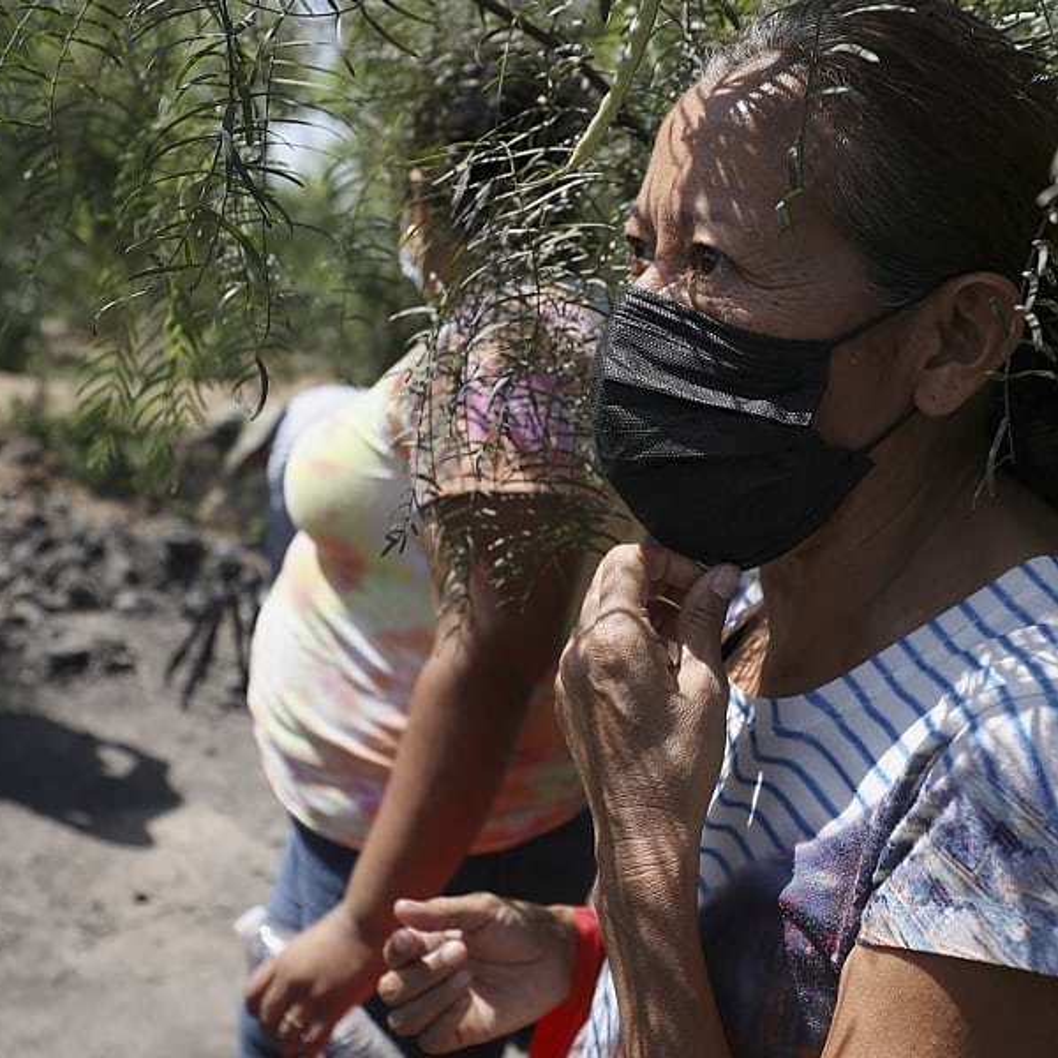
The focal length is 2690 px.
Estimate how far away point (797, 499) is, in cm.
168.8
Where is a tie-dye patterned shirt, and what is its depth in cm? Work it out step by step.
Position in the image: (387, 589)
Endpoints: (351, 847), (447, 332)
Size in pixels = sqrt((447 - 351)^2 + (847 - 332)^2) = 524 px
Physical size ≈ 47.0 cm
Distance = focal length * physical size / size in pixels = 2690 * 47.0 / 524 = 241.3 cm
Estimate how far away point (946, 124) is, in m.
1.62
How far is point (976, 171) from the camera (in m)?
1.64
